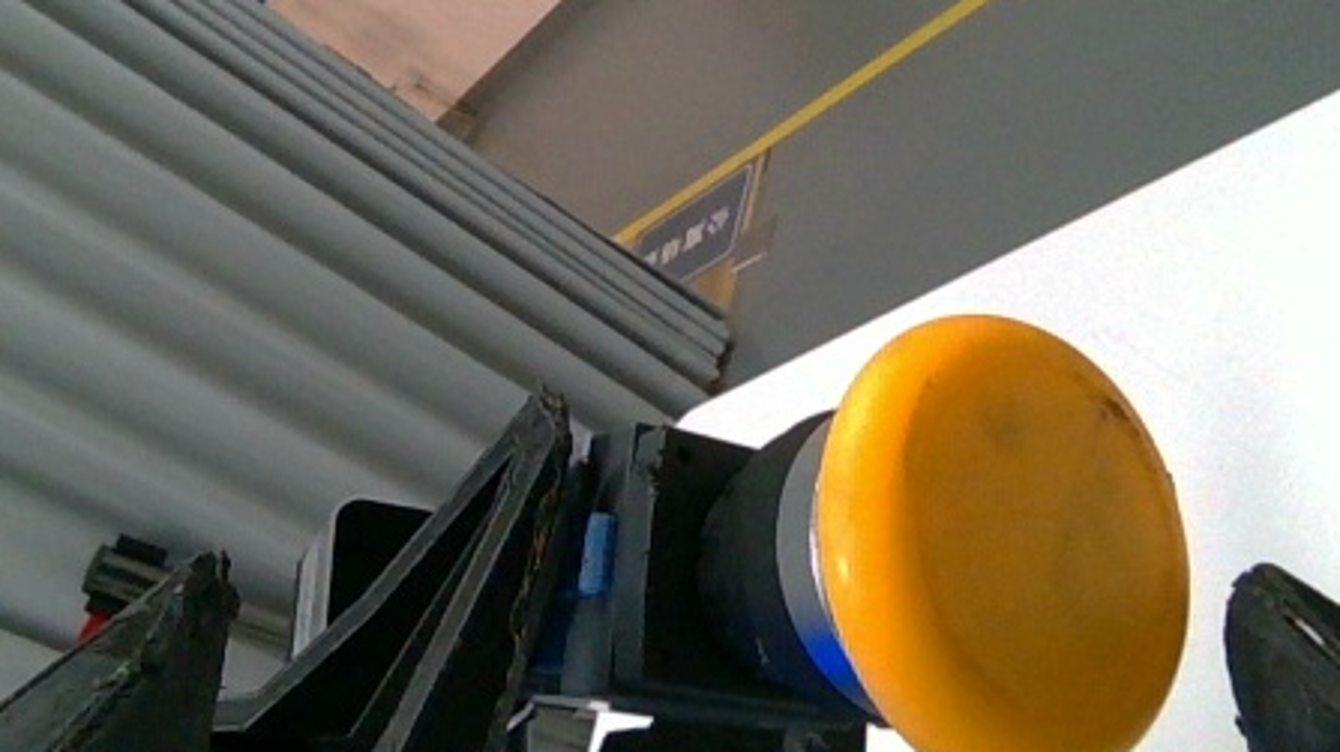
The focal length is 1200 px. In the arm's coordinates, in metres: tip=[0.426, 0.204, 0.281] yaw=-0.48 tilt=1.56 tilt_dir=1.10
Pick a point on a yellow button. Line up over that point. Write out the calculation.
Yellow button: pixel (1008, 555)
Going straight down, the gripper lands at: (771, 637)
Gap right in the picture ≈ 0.021 m
Gap up in the picture ≈ -0.006 m, after correcting for the viewing angle (in raw pixels, the point is above the landing spot)
Picture right, in the arm's axes = (cos(yaw), sin(yaw)) = (cos(-0.48), sin(-0.48)) = (0.887, -0.462)
Picture up, in the arm's axes = (-sin(yaw), cos(yaw)) = (0.462, 0.887)
Move = gap right · picture right + gap up · picture up = 0.021 · (0.887, -0.462) + (-0.006) · (0.462, 0.887) = (0.016, -0.015) m
New position = tip + move = (0.426, 0.204) + (0.016, -0.015) = (0.442, 0.189) m
Distance to move = √(0.016² + (-0.015)²) = 0.022 m
Already lined up (within 0.02 m)? 0.022 ≥ 0.02, so no
